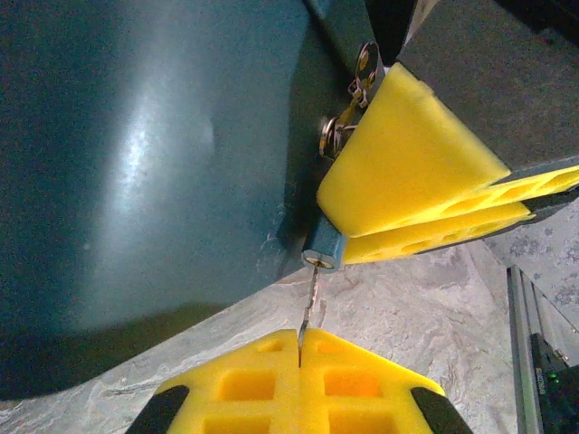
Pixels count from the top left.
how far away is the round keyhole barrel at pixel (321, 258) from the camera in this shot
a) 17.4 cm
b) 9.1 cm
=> b
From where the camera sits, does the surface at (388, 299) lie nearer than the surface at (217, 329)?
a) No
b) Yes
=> a
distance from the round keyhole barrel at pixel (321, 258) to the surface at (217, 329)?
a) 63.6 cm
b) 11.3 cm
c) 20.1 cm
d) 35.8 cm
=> b
